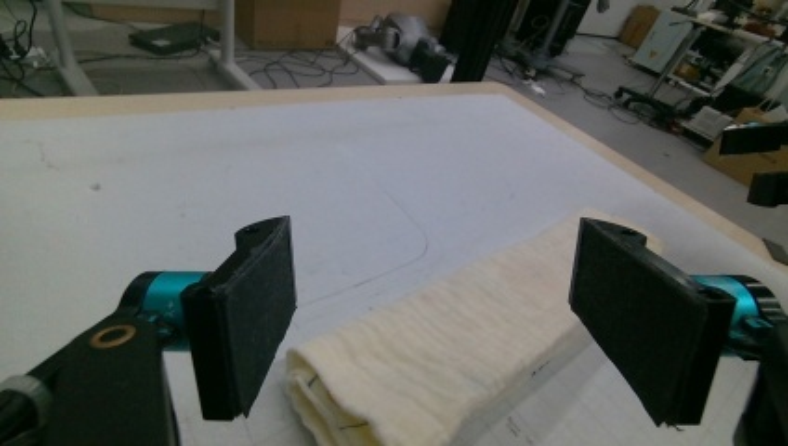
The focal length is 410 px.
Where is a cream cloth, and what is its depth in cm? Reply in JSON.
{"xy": [393, 378], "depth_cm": 17.8}
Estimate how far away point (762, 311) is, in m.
0.07
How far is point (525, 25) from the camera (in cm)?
342.2
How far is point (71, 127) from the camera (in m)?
0.30
